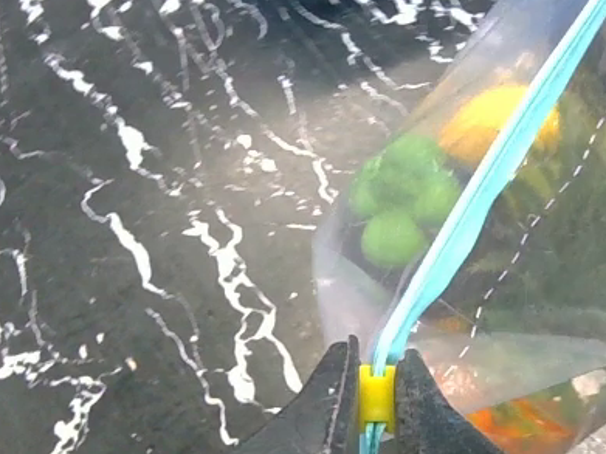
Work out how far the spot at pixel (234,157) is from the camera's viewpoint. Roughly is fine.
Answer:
42 cm
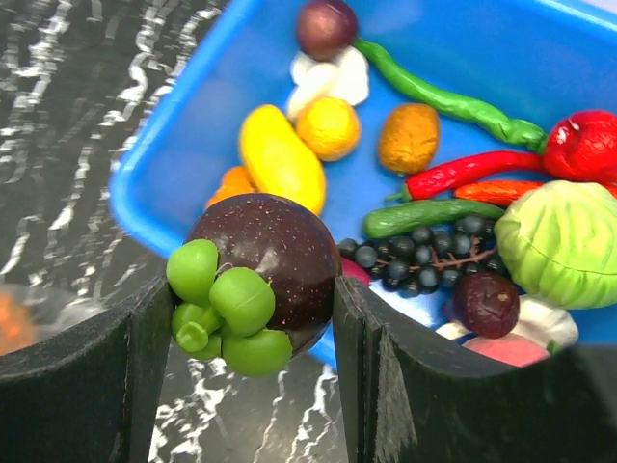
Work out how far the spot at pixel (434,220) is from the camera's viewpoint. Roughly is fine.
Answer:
37 cm
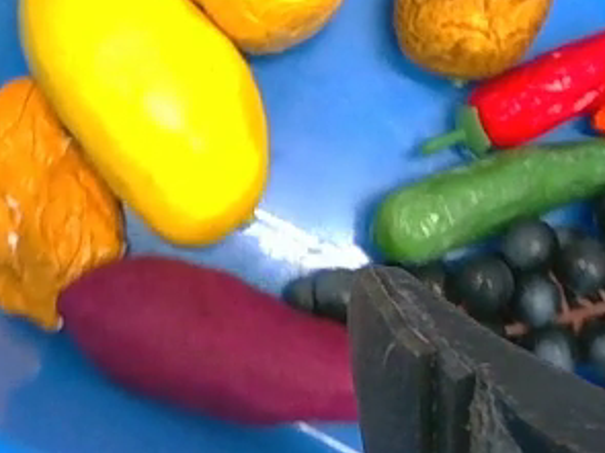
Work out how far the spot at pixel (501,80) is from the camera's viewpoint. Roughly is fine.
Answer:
32 cm
